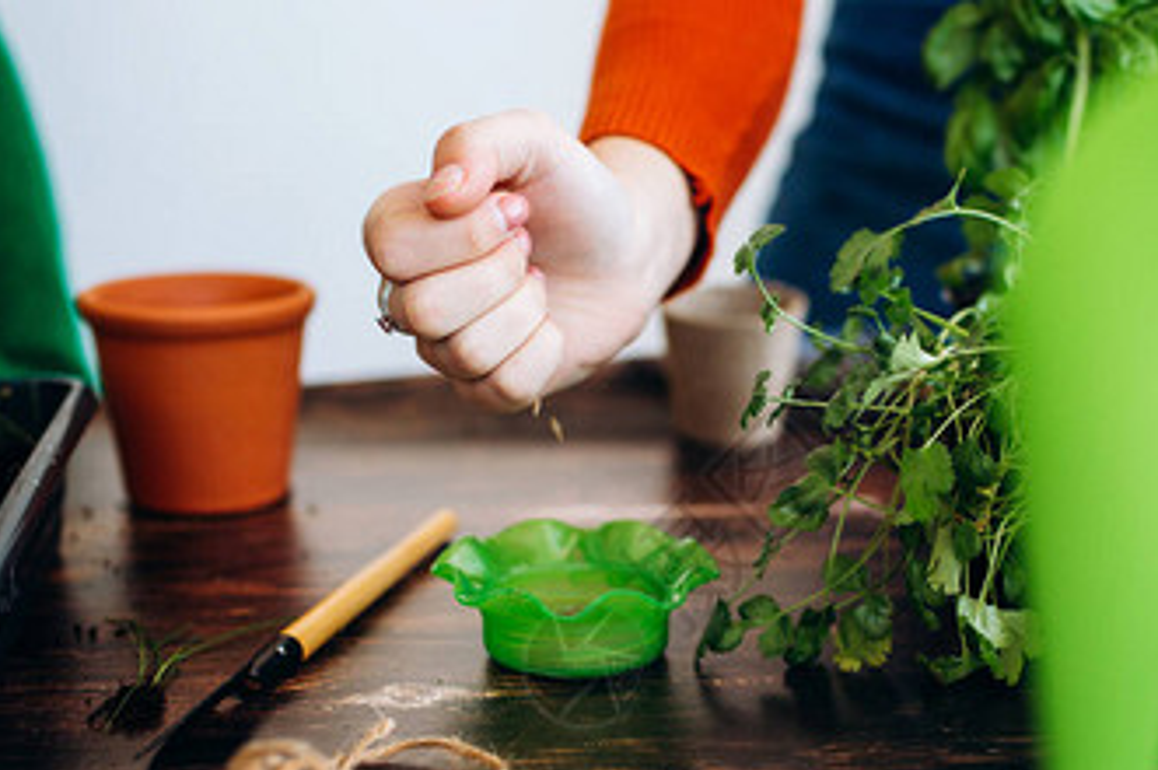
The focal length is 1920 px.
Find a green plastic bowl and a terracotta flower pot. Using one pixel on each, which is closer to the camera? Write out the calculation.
Green plastic bowl: at (575, 593), depth ≈ 64.2 cm
Terracotta flower pot: at (201, 386), depth ≈ 73.5 cm
Depths: 64.2 < 73.5
Answer: green plastic bowl
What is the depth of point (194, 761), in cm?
55.4
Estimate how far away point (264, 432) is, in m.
0.75
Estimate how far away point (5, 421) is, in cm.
66.7
